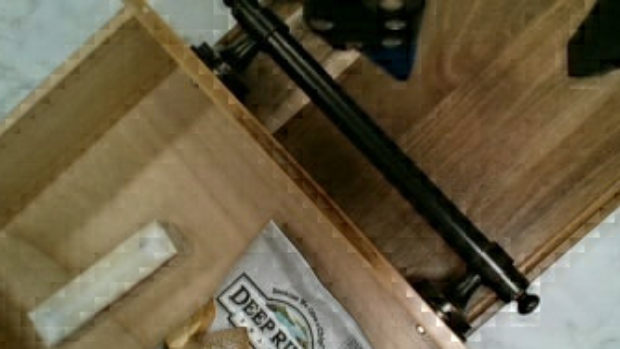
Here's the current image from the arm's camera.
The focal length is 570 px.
Should the small pale block at x=106, y=288 go down or up in the frame in order to reach the drawer at x=162, y=186?

Up

which way does the dark tray at x=533, y=140 need to move to get to the small pale block at x=106, y=288? left or right?

Left

Which way, left or right, should the handle at x=394, y=168 be dragged across the image to reach the drawer at x=162, y=186?

Left

